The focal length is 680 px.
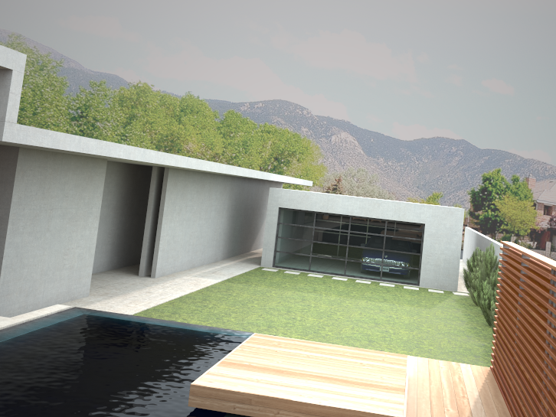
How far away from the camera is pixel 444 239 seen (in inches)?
903

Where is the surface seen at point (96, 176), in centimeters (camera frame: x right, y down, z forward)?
(-383, -70, 1459)

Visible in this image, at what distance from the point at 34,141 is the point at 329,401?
552 cm

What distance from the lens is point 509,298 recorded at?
26.7 feet

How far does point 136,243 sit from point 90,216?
6.38 metres

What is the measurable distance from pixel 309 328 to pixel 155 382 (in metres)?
6.96

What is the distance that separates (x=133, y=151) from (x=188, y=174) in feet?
24.6

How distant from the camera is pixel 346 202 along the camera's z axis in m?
23.6

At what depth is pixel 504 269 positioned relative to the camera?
8.87m

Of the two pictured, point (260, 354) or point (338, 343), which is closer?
point (260, 354)

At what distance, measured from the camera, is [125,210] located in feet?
64.9

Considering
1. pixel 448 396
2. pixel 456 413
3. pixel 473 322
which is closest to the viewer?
pixel 456 413

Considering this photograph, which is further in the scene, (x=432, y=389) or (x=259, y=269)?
(x=259, y=269)

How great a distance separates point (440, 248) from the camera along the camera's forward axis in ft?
75.3

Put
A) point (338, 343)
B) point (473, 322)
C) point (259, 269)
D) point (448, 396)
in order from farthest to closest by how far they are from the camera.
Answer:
point (259, 269), point (473, 322), point (338, 343), point (448, 396)

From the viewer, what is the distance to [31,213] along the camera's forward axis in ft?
40.7

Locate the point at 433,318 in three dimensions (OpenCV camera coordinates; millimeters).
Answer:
(3818, 2693, 16865)

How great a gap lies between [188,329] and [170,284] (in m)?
8.03

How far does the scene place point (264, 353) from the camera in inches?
317

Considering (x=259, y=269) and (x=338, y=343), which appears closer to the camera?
(x=338, y=343)

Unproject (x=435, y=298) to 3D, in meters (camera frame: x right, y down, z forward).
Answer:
(4.79, 2.71, 20.77)

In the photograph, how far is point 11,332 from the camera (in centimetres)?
890

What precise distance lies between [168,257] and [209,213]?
11.6 feet
